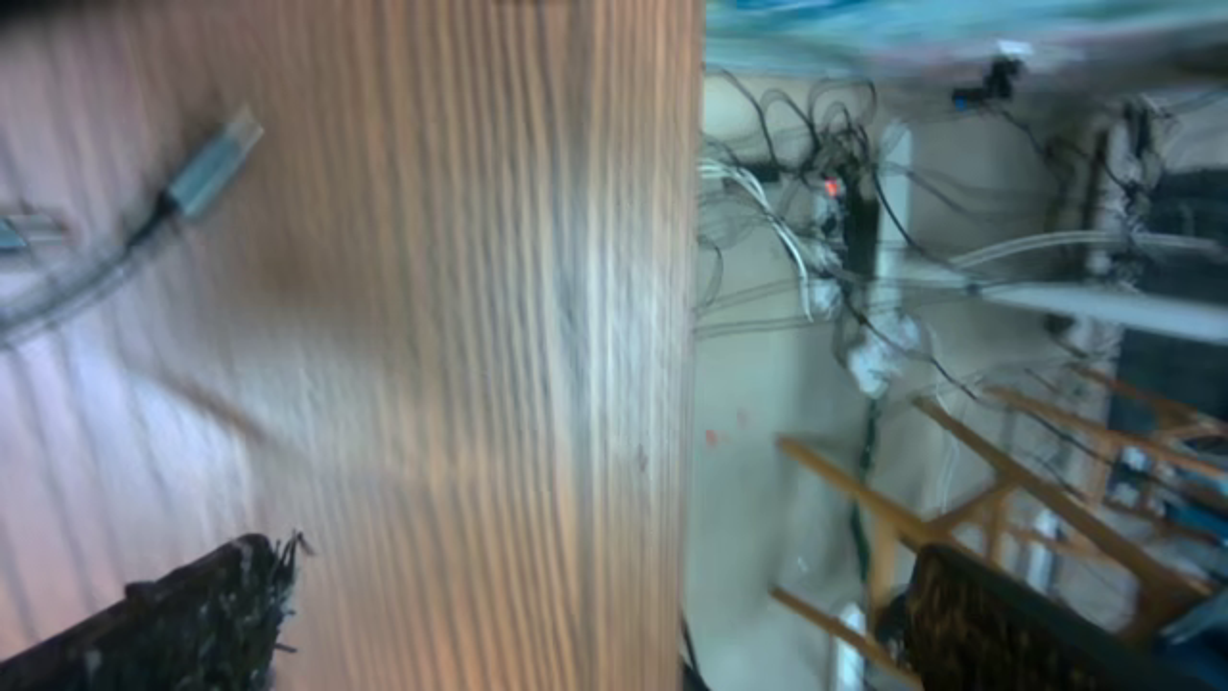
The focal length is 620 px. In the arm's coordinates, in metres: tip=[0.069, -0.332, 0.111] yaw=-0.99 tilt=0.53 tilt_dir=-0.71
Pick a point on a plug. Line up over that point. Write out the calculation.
Plug: pixel (213, 162)
Where the gripper would land: (422, 357)
Gap right in the picture ≈ -0.047 m
Gap up in the picture ≈ 0.060 m
Picture right, in the arm's axes = (cos(yaw), sin(yaw)) = (cos(-0.99), sin(-0.99)) = (0.549, -0.836)
Picture up, in the arm's axes = (-sin(yaw), cos(yaw)) = (0.836, 0.549)
Move = gap right × picture right + gap up × picture up = -0.047 × (0.549, -0.836) + 0.060 × (0.836, 0.549) = (0.024, 0.072) m
Target = tip + move = (0.069, -0.332) + (0.024, 0.072) = (0.093, -0.260) m
Distance to move = √(0.024² + 0.072²) = 0.076 m
Already lined up (within 0.02 m)? 0.076 ≥ 0.02, so no
